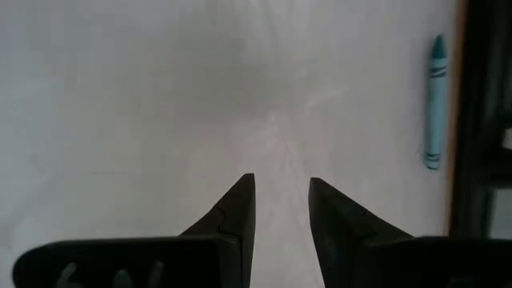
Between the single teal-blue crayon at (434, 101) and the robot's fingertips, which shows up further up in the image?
The single teal-blue crayon at (434, 101).
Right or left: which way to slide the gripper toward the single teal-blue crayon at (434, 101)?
Right.
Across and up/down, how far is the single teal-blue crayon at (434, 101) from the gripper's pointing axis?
Right by 106 mm / up by 23 mm.
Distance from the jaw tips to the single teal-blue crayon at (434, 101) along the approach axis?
76 mm.
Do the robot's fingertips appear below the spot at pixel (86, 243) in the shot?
No.
